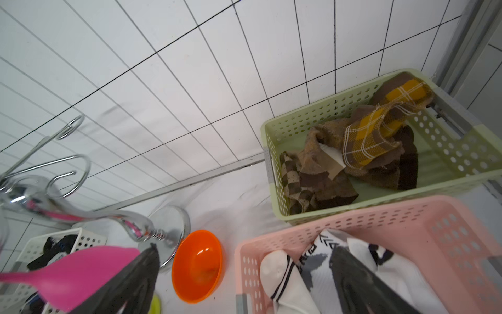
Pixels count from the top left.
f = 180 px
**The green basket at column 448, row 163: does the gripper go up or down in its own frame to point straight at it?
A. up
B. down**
B.

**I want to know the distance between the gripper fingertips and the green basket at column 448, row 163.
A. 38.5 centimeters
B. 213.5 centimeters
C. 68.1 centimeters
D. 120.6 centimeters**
A.

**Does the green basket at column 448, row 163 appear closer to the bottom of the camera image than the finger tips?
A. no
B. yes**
A.

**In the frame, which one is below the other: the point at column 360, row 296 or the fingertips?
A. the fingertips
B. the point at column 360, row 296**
B.

